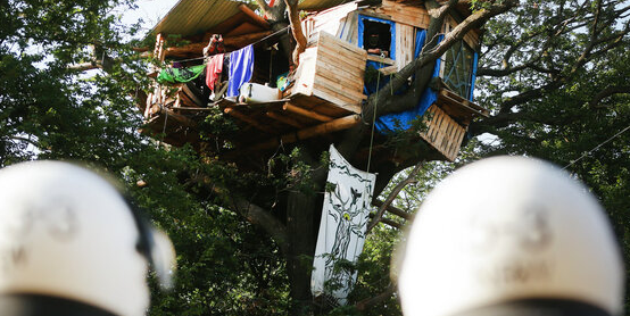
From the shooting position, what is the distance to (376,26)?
16403 mm

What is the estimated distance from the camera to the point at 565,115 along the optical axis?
1739cm

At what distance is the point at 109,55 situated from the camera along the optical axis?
1399 cm

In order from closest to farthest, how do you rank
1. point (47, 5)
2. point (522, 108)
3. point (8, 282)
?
point (8, 282)
point (47, 5)
point (522, 108)

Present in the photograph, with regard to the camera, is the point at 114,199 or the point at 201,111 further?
the point at 201,111

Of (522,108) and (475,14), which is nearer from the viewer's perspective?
(475,14)

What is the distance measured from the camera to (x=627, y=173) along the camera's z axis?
1540cm

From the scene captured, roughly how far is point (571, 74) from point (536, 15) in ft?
8.80

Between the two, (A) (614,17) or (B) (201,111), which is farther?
(A) (614,17)

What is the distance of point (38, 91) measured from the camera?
12037mm

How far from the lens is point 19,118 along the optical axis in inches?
482

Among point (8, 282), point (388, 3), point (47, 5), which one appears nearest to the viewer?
point (8, 282)

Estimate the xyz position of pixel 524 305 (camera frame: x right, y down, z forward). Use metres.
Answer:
(0.33, 0.23, 1.09)

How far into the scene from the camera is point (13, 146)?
38.5ft

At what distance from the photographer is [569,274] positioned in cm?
109

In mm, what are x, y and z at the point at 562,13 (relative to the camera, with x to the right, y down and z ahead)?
(7143, -4187, 20231)

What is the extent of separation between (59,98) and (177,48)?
18.9 ft

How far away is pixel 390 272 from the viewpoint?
14.6 m

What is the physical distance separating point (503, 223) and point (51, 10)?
44.8ft

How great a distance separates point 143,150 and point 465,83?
25.7ft

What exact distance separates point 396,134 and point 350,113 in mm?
1129

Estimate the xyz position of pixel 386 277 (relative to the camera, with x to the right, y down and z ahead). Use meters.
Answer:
(1.50, 2.53, 14.61)

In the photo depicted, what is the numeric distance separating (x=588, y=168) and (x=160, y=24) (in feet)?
34.7
